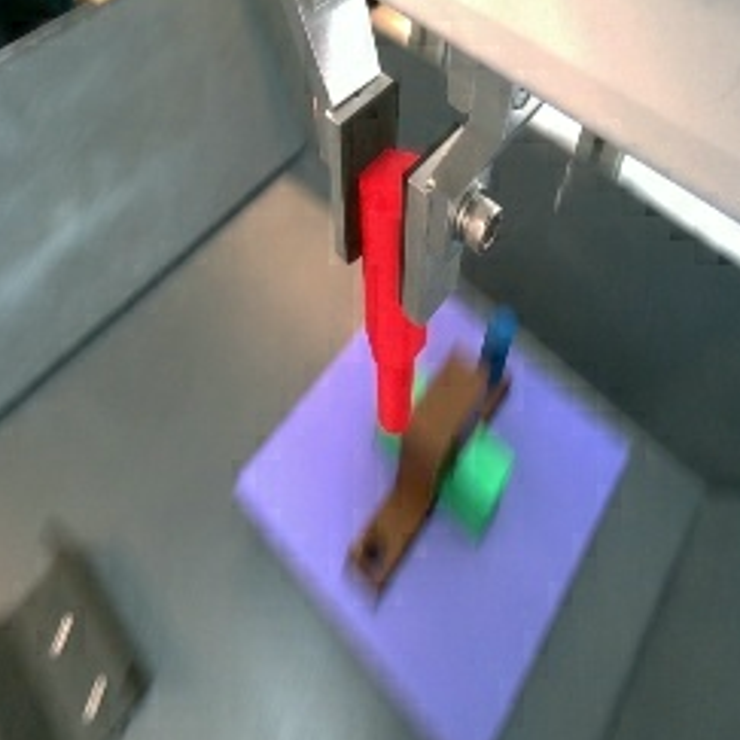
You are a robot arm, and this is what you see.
Between the board near column 446, row 567 and the brown block near column 421, row 476, what's the distance, in inches? Return JSON.
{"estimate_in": 2.3}
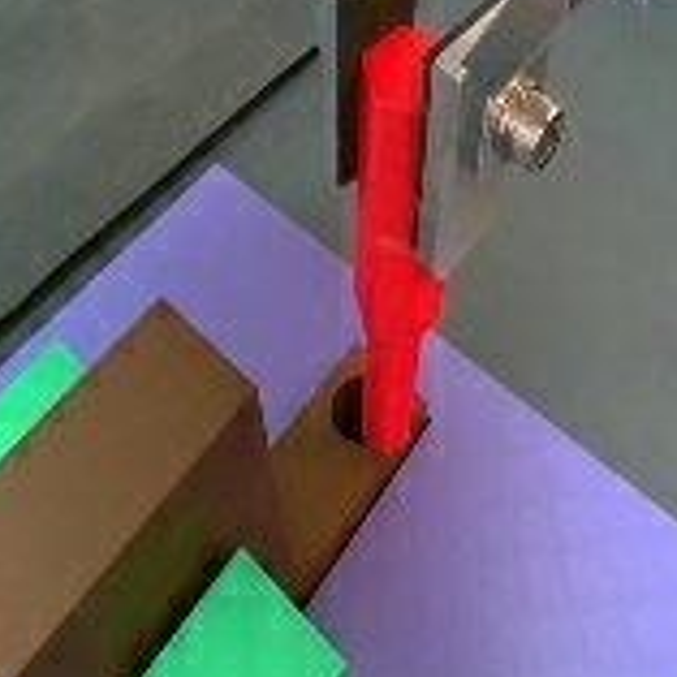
Between pixel column 222, row 338 and the red rod near column 390, row 243, what's the distance, in inches? Return JSON.
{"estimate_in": 4.2}
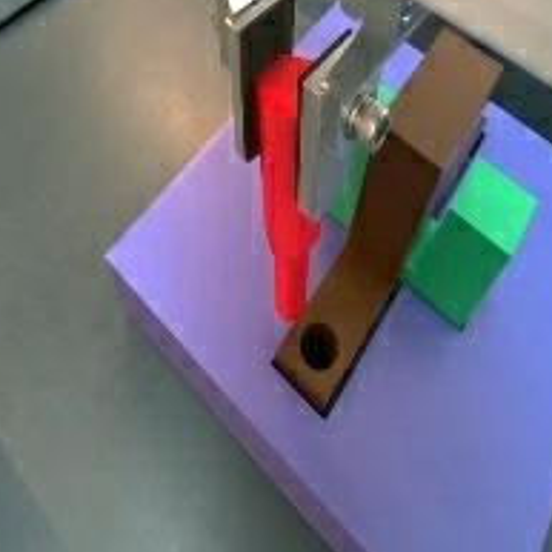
Between pixel column 173, row 327 and pixel column 90, row 301, what's the distance, in inches? Return JSON.
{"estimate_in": 3.6}
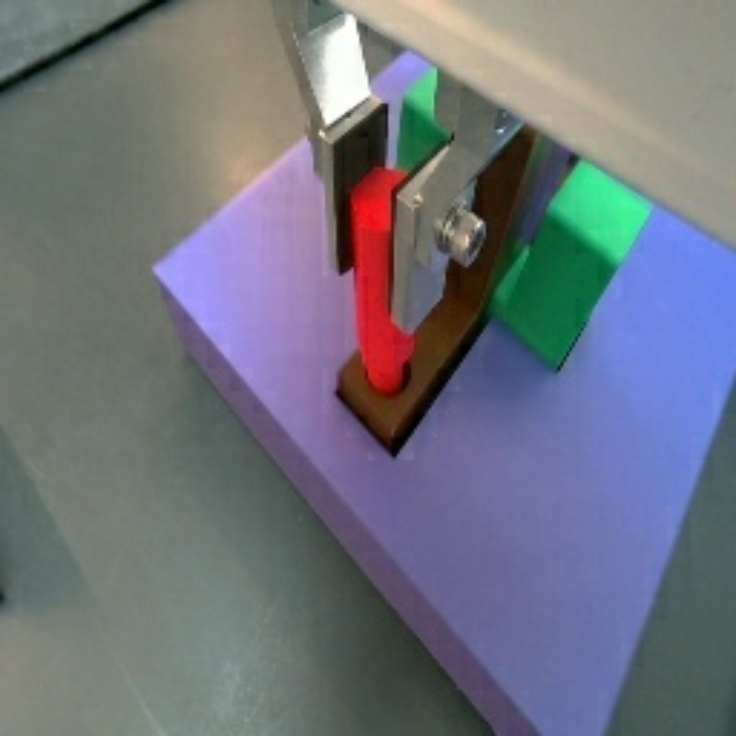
Between pixel column 251, row 56 and the rod near column 375, row 288, what's the distance, in inches? Return JSON.
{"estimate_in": 11.4}
